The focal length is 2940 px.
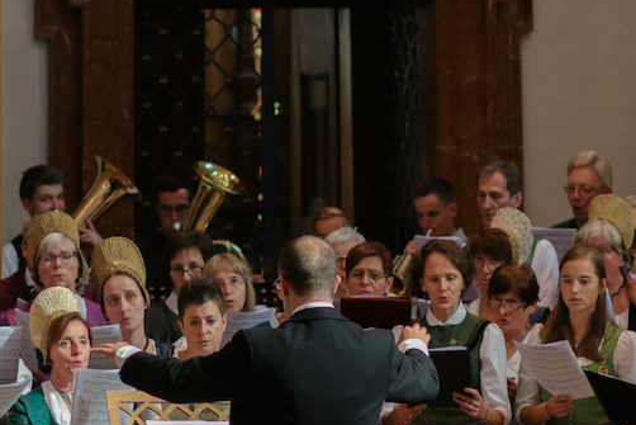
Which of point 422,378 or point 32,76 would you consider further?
point 32,76

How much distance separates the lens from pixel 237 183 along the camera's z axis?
45.3 ft

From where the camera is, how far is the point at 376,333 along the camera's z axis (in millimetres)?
7429

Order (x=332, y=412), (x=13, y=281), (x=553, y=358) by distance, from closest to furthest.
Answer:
1. (x=332, y=412)
2. (x=553, y=358)
3. (x=13, y=281)

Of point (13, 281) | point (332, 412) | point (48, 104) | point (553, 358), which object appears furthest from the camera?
point (48, 104)

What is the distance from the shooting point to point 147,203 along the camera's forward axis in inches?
631

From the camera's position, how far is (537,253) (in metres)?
12.0

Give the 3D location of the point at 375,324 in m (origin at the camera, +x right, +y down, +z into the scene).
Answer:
(0.16, 0.30, 8.04)

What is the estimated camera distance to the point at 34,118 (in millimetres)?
15423

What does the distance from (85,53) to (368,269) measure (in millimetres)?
5029

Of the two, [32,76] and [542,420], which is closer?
[542,420]

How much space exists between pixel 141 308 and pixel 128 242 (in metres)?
1.53

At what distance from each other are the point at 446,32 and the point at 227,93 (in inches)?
257

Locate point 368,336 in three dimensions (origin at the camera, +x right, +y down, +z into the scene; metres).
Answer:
(0.13, 0.31, 7.38)

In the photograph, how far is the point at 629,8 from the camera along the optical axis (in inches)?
629

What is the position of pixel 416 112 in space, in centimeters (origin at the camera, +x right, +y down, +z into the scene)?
(54, -55, 1622)

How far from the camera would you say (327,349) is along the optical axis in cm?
725

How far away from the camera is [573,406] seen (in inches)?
380

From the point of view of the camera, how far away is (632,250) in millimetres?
11551

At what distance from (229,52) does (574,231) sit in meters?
10.4

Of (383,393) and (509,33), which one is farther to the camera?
(509,33)

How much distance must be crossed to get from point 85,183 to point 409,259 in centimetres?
411

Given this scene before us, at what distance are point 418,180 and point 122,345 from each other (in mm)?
8312
